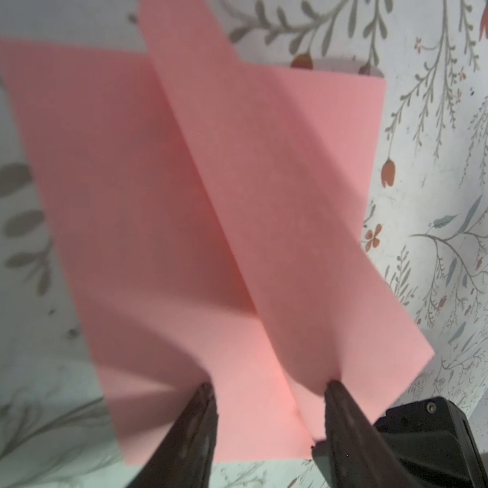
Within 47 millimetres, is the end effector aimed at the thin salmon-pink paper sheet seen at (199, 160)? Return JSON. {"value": false}
